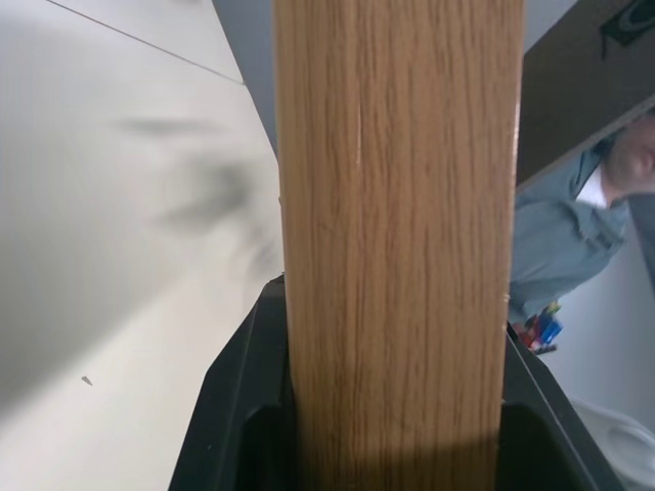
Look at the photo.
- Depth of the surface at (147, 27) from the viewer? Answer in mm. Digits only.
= 365
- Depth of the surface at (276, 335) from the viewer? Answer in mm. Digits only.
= 71
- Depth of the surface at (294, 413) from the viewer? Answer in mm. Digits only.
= 63
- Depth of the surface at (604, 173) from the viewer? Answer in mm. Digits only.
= 925
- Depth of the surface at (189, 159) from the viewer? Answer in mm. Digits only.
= 357
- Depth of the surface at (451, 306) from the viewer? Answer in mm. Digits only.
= 58
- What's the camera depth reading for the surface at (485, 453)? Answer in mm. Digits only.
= 60
